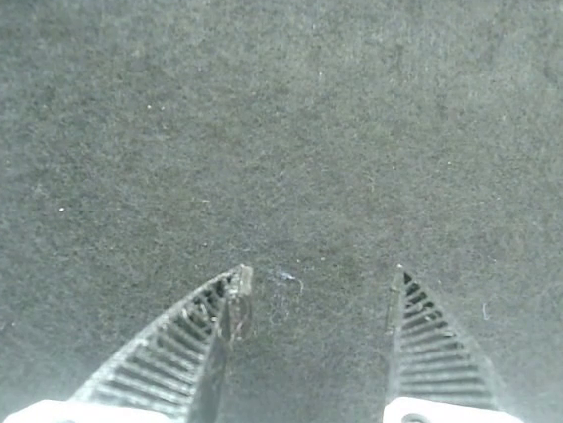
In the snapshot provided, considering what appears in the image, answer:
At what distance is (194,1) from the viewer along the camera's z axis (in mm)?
174

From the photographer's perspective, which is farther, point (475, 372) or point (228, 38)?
point (228, 38)

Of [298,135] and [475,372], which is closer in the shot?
[475,372]

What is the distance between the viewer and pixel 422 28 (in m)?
0.177

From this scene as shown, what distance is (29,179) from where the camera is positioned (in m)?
0.162

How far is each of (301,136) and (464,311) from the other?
0.085 meters

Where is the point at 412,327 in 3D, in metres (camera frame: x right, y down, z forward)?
(0.029, 0.026, 0.102)

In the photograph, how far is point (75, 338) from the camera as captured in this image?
153 mm

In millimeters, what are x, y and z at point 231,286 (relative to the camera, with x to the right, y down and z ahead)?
(-13, 20, 118)

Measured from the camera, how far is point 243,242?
162mm

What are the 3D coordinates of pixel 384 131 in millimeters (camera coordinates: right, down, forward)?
(39, -30, 171)

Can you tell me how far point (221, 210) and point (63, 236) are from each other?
0.056 m

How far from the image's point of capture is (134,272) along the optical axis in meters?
0.157

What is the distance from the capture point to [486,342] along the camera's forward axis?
0.514 feet

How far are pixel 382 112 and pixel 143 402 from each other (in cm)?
13.1

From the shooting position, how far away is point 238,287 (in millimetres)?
118

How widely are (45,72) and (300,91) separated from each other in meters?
0.097

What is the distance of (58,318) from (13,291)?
0.062 ft

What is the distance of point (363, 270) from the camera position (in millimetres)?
161

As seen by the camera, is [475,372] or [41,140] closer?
[475,372]
